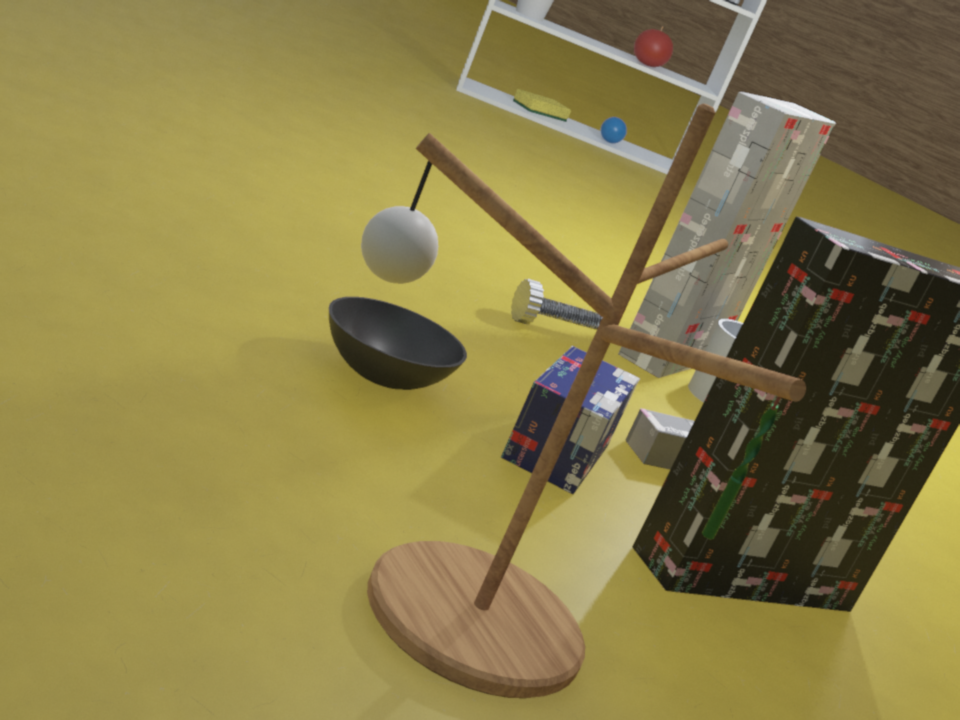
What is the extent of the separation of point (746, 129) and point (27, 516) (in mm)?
850

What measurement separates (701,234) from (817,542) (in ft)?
1.516

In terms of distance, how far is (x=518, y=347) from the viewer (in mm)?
1274

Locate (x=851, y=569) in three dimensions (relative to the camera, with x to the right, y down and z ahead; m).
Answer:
(0.291, 0.164, 0.970)

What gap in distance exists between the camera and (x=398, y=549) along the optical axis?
78.8 cm

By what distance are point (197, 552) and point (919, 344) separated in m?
0.518

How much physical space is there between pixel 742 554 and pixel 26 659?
1.721 feet

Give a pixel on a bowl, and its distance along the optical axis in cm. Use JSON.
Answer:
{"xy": [393, 339], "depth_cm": 111.4}

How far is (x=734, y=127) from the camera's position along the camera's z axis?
1.282 meters

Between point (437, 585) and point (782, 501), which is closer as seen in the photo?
point (437, 585)

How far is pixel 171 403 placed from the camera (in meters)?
0.880

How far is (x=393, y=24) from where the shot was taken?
3.205 metres

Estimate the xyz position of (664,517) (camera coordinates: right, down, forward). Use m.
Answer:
(0.138, 0.118, 0.922)

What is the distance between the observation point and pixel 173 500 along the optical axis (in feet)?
2.515

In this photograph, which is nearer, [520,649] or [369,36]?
[520,649]

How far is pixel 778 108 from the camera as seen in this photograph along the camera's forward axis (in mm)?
1268

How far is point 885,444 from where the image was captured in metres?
0.916

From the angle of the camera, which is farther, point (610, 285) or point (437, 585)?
point (610, 285)
